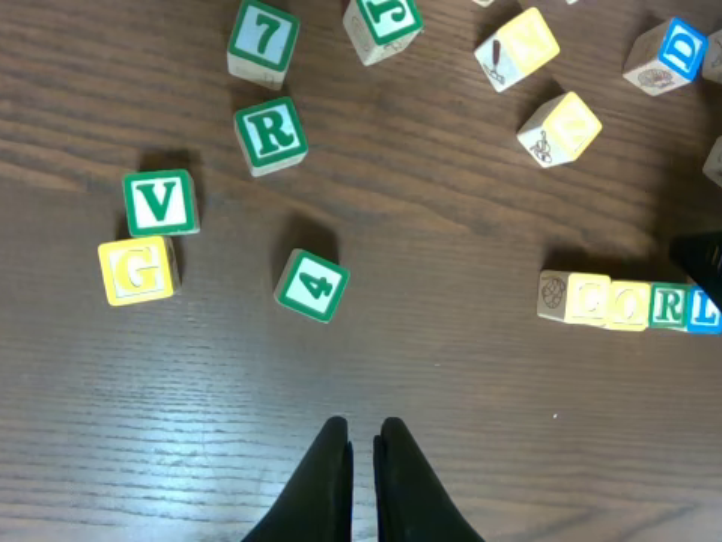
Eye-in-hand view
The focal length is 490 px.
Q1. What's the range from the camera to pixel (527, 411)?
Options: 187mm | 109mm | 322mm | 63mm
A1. 322mm

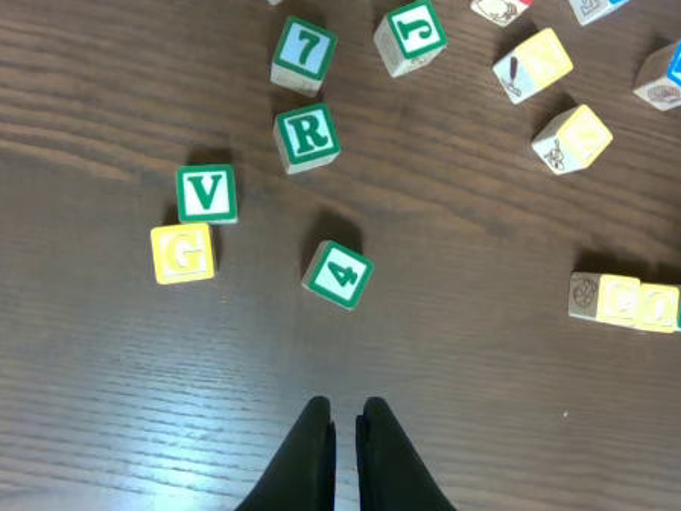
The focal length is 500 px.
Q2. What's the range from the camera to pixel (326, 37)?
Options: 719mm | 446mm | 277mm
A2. 277mm

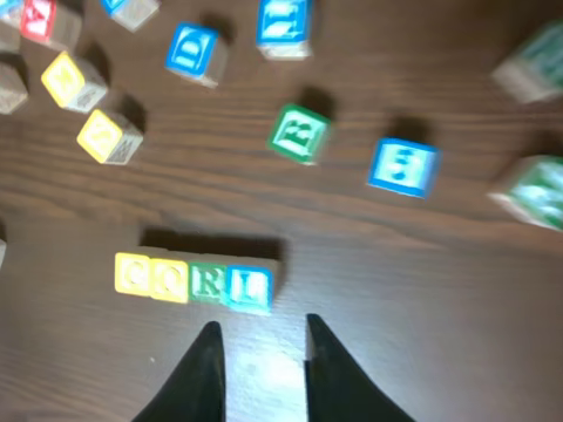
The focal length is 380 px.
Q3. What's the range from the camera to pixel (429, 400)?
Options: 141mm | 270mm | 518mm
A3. 270mm

